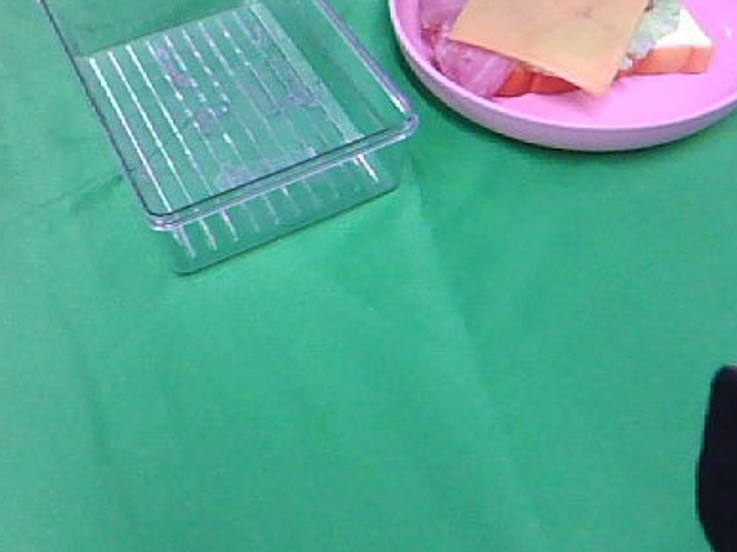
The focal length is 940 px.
lateral correction for the cheese located at (564, 19): Right.
fingertip plane to the cheese located at (564, 19): 401 millimetres.
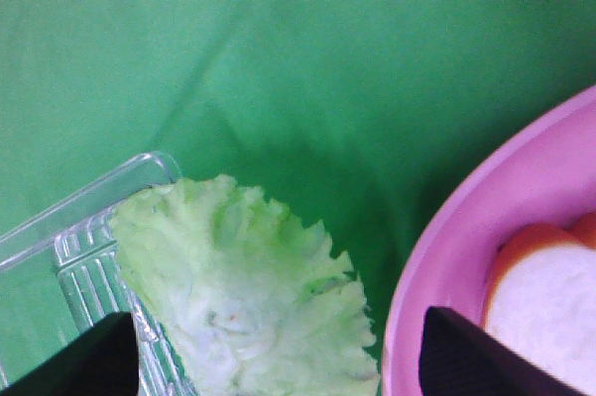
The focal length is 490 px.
lateral correction for the plate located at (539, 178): Right.
fingertip plane to the lettuce: 32 millimetres.
